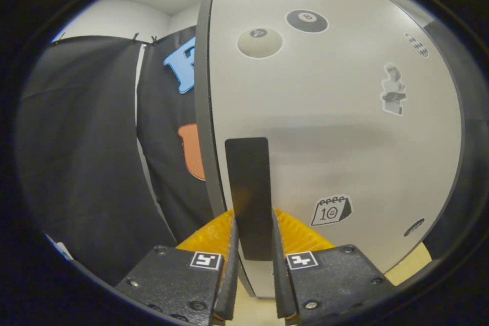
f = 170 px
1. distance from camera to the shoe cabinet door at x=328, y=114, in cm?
13.1
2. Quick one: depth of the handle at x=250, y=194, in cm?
12.0
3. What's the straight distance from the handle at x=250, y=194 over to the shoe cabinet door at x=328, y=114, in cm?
10.1
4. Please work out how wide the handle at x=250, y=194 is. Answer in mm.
30
